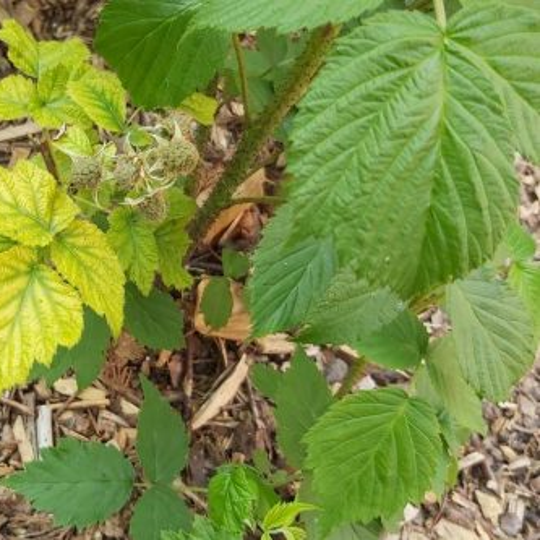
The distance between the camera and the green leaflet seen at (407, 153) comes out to 48.4 cm.
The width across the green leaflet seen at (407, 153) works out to 8.4 cm.
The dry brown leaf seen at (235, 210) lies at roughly 85.2 cm from the camera.
